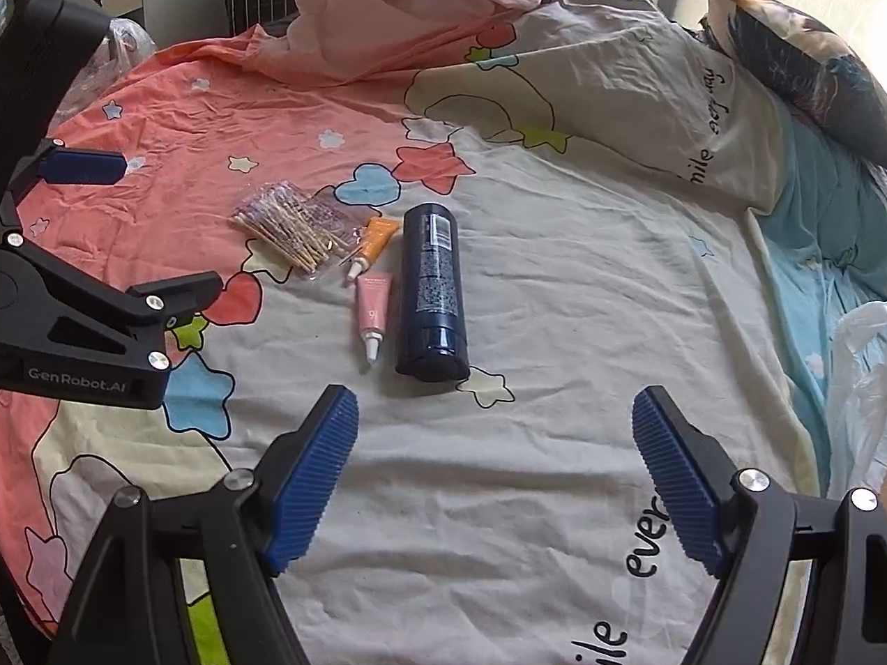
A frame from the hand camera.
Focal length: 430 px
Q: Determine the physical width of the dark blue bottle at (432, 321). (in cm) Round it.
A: 4
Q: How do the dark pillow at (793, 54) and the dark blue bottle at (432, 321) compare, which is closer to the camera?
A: dark blue bottle
